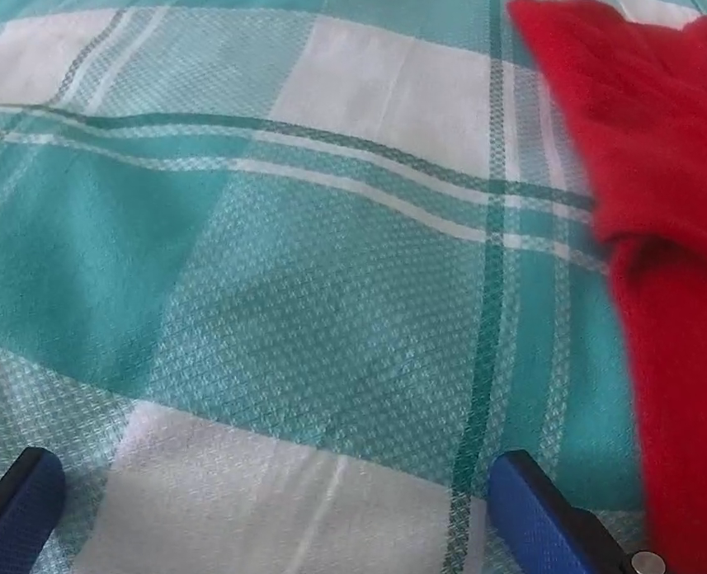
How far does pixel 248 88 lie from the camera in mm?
170

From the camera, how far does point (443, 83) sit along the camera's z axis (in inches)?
7.21

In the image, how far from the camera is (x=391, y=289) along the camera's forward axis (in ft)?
0.401

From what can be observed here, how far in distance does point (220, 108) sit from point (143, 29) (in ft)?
0.252

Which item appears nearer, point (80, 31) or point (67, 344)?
point (67, 344)

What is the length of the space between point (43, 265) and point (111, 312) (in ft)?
0.093

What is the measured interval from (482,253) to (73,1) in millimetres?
245

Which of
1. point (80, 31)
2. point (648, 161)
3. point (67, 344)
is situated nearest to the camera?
point (67, 344)

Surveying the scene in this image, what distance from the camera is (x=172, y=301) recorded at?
0.369 feet

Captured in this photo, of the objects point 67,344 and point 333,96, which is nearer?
point 67,344

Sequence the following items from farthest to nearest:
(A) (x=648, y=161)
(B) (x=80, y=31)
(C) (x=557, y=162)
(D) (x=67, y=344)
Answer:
(B) (x=80, y=31) > (C) (x=557, y=162) > (A) (x=648, y=161) > (D) (x=67, y=344)

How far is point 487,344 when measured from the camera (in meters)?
0.117

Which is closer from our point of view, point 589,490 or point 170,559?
point 170,559

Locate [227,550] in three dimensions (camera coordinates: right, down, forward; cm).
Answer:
(-2.1, 4.7, 8.0)

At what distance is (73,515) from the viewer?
83mm

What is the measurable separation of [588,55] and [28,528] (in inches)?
9.27

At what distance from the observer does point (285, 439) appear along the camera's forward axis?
0.312ft

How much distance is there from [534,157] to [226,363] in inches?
4.97

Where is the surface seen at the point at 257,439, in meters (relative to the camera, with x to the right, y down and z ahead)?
(-0.018, 0.030, 0.094)

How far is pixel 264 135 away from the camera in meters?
0.154

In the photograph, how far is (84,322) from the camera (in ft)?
0.353

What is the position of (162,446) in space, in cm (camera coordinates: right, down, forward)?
(-3.7, 3.1, 9.1)
